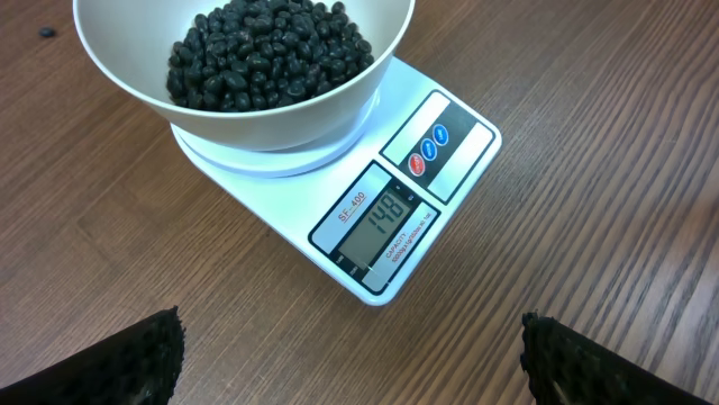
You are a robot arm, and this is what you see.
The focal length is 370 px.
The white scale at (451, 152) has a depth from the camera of 24.7 cm.
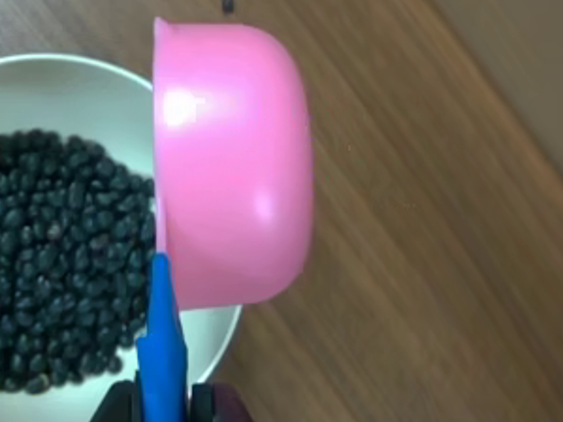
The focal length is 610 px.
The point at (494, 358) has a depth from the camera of 43.1 cm.
